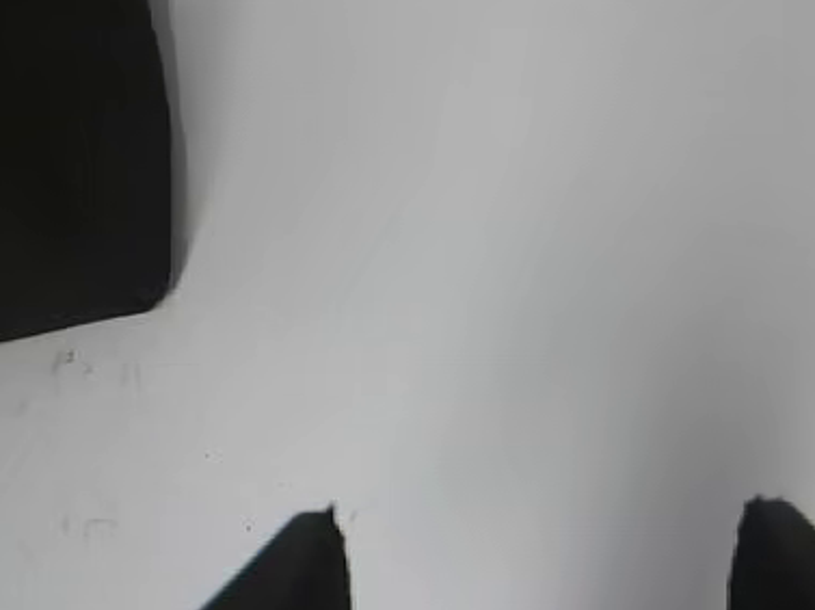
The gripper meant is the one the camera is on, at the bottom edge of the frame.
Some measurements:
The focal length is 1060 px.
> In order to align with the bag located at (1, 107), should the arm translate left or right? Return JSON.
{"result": "left"}
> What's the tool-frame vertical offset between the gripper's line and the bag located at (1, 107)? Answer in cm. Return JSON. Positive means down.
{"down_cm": -1.9}
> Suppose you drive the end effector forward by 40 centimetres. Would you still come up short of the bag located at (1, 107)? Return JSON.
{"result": false}
